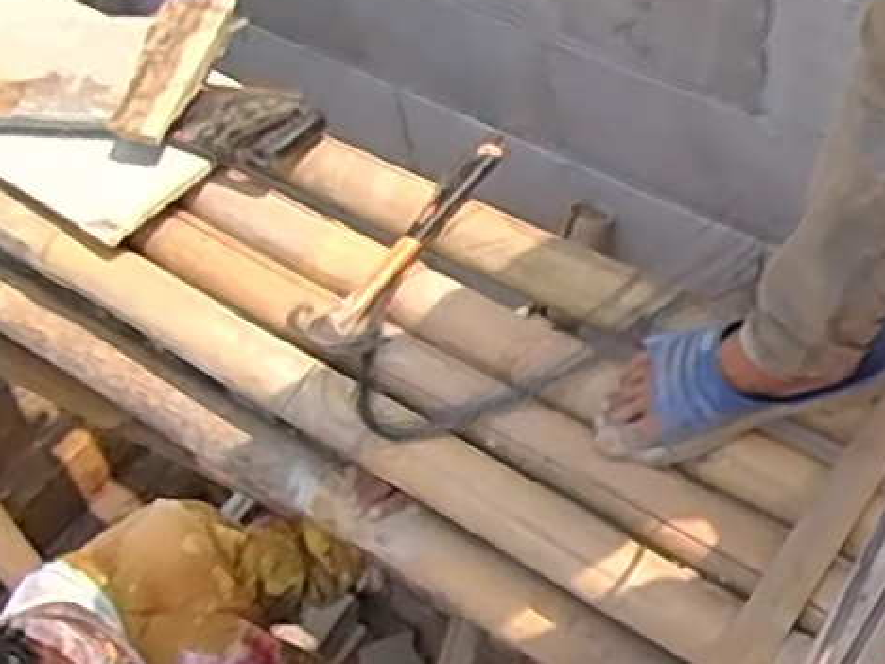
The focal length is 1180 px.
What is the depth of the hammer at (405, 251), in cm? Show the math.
Edges: (304, 337), (504, 153)
True size parallel to the image plane ≈ 29.1 cm
Apparent size = √((504 - 304)² + (337 - 153)²) = 272 px
Depth = focal length · true size / apparent size = 1180 · 29.1 / 272 = 126.2 cm
